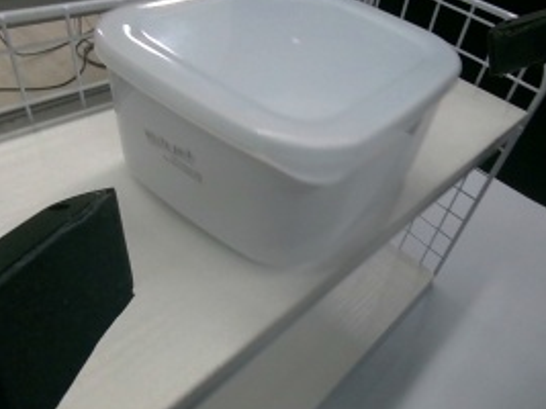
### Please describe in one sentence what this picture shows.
The picture shows a white lidded plastic container resting on a pale shelf with white wire grid panels around it, with dark gripper fingers visible at the left and upper right edges.

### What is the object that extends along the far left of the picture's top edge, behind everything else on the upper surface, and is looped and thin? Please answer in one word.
Cable

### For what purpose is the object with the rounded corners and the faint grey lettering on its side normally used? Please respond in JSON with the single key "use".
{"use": "storing food or other items"}

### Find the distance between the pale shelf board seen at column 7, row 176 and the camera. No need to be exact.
The photo places the pale shelf board seen at column 7, row 176 at a depth of 20 centimeters.

